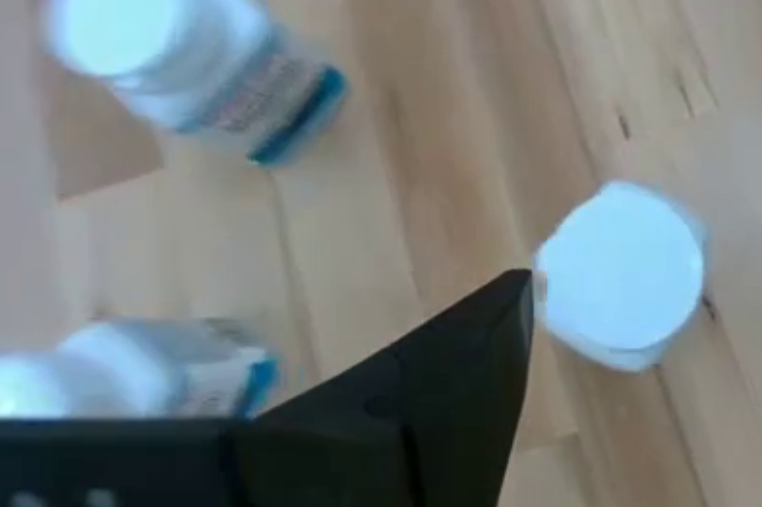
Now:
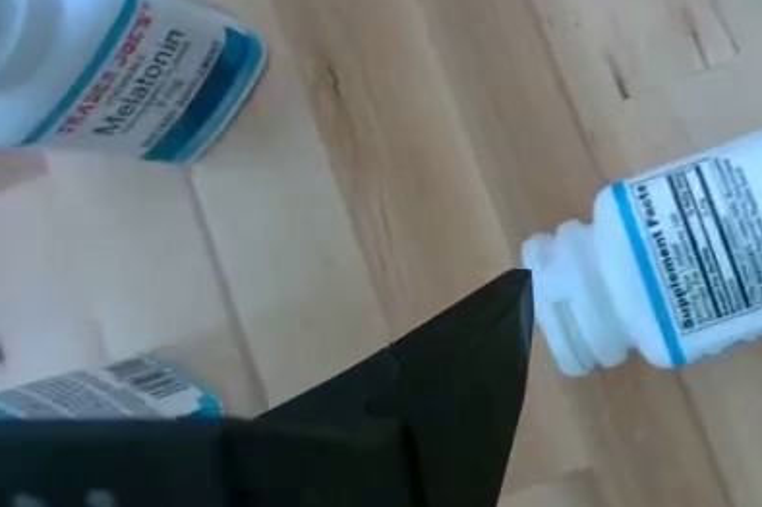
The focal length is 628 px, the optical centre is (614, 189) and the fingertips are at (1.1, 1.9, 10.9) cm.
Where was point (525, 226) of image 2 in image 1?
[539, 233]
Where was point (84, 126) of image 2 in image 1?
[221, 124]
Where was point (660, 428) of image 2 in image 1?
[638, 404]
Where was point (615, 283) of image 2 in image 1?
[607, 277]
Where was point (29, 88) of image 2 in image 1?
[196, 91]
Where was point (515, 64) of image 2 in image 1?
[542, 108]
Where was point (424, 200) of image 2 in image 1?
[460, 210]
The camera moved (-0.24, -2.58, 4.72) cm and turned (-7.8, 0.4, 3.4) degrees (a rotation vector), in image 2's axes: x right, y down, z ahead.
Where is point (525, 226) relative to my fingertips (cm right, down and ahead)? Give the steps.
In image 1: (539, 233)
Lens distortion: small
Corrected for the turn = (539, 233) rotated by (7.8, -0.4, -3.4) degrees = (535, 152)
Disparity in y = 152 - 226 = -74 px
Pixels from centre = 152 - 189 = -37 px
Depth = (focal length * move down - pixels from centre * move ahead) / disparity = (628 * (-2.58) - (-37) * 4.72) / (-74) = (-1620.24 - (-174.64)) / (-74) = -1445.6 / (-74) = 19.5 cm
Right of the camera = (x - centre x) * depth / focal length = (525 - 614) * 19.5 / 628 = -2.8 cm
Down from the camera = (y - centre y) * depth / focal length = (226 - 189) * 19.5 / 628 = 1.1 cm
From the fingertips = (right, down, depth) - fingertips = (-2.8, 1.1, 19.5) - (1.1, 1.9, 10.9) = (-3.9, -0.8, 8.6) cm
Between the fingers? no
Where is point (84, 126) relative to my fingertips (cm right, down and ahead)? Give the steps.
In image 1: (221, 124)
Lens distortion: small
Corrected for the turn = (221, 124) rotated by (7.8, -0.4, -3.4) degrees = (201, 60)
Disparity in x = 201 - 84 = 117 px
Pixels from centre = 201 - 614 = -413 px
Depth = (focal length * move right - pixels from centre * move ahead) / disparity = (628 * (-0.24) - (-413) * 4.72) / 117 = (-150.72 - (-1949.36)) / 117 = 1798.64 / 117 = 15.4 cm
Right of the camera: about -13.2 cm
Down from the camera: about -1.6 cm
From the fingertips = (right, down, depth) - fingertips = (-13.2, -1.6, 15.4) - (1.1, 1.9, 10.9) = (-14.3, -3.5, 4.5) cm
Between the fingers? no
